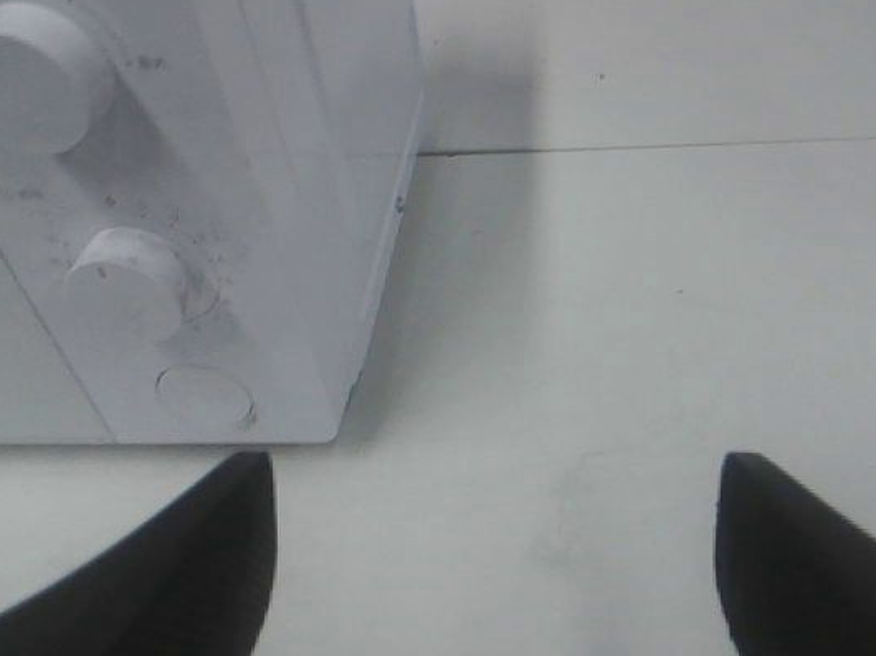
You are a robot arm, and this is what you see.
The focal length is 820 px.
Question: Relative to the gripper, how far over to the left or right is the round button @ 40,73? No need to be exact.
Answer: 4 inches to the left.

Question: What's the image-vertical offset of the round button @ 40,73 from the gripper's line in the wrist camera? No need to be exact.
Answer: 2 inches up.

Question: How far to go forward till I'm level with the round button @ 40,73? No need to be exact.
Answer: 5 inches.

